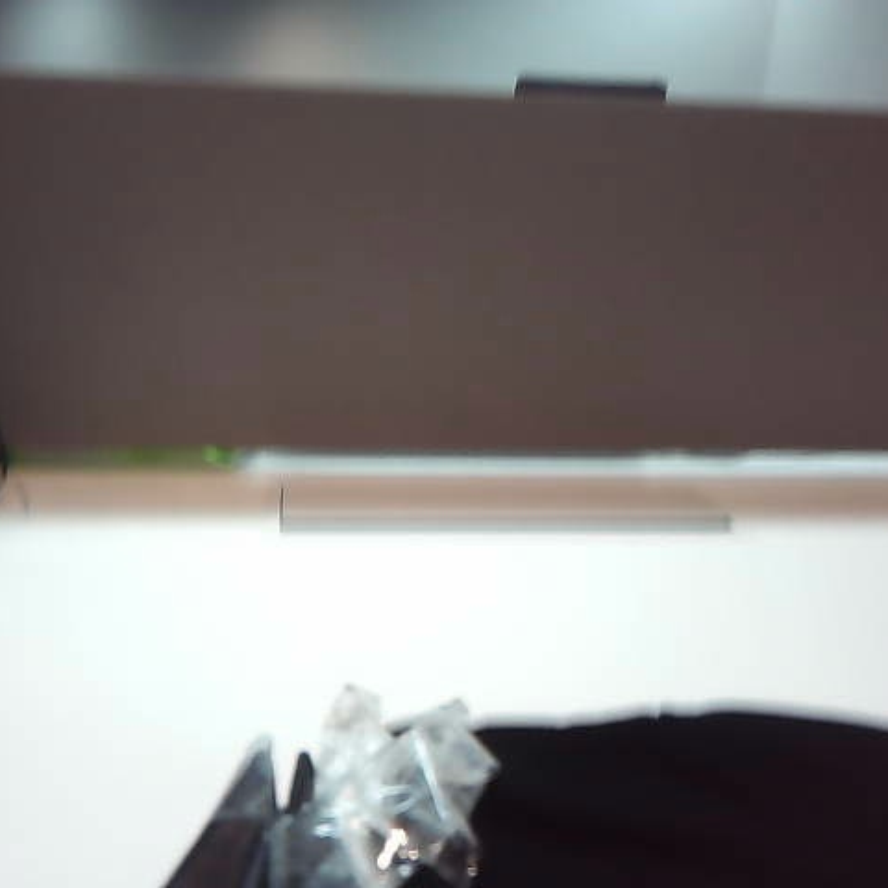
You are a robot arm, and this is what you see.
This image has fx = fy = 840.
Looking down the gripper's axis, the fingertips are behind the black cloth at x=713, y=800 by 19 cm.
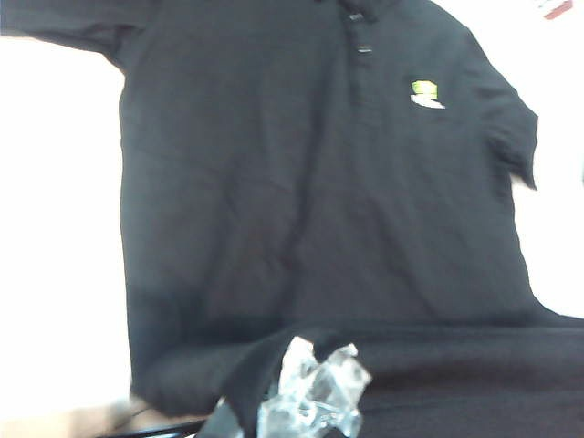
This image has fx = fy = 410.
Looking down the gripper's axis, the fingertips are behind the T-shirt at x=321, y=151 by 29 cm.
